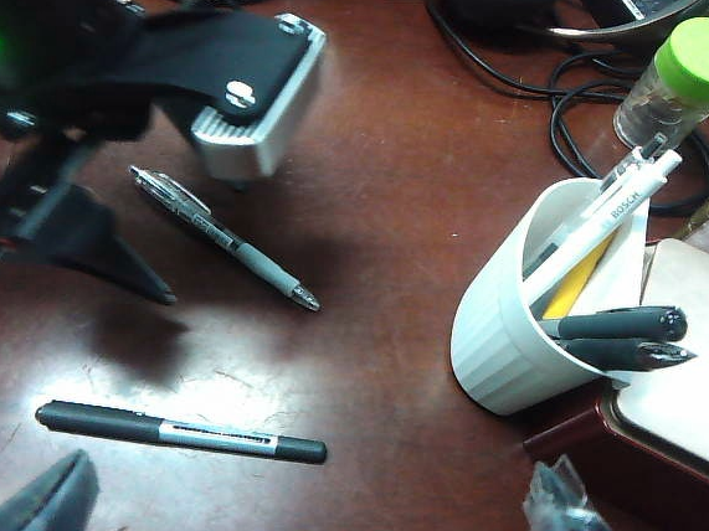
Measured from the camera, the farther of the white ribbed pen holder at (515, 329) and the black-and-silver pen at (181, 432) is the black-and-silver pen.
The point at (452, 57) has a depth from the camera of 16.6 in.
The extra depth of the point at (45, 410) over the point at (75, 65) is 2.8 in.
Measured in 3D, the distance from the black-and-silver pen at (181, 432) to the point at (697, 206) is 13.8 in.
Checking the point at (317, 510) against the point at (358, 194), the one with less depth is the point at (317, 510).
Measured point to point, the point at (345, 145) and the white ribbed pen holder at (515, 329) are 7.5 in apart.
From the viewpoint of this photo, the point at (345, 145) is 14.7 in away.
